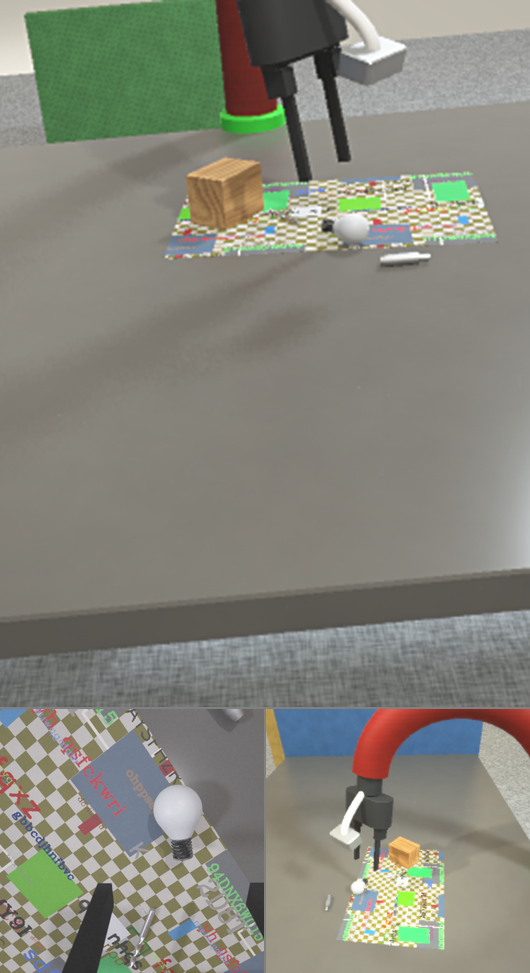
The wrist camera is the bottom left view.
[request] Can you tell me which is farther away, the bulb near <178, 818> or the surface at <23, 863>? Answer in a sentence.
[reply] Of the bulb near <178, 818> and the surface at <23, 863>, the more remote from the camera is the surface at <23, 863>.
[request] Estimate the camera's range to the surface at <72, 898>. Answer in a sentence.
[reply] The surface at <72, 898> is at a depth of 7.2 in.
[request] Not the pixel distance, the real one: how far is the surface at <72, 898> from the bulb near <178, 818>? Answer in a sentence.
[reply] Measured point to point, the surface at <72, 898> and the bulb near <178, 818> are 4.2 in apart.
[request] Tell me how far into the scene the surface at <6, 861> sits, measured from the camera. Answer in a sentence.
[reply] The distance from the camera to the surface at <6, 861> is 7.1 in.
[request] Give the depth of the surface at <117, 849> relative to the camera. Answer in a sentence.
[reply] From where the picture was taken, the surface at <117, 849> is about 6.6 in away.
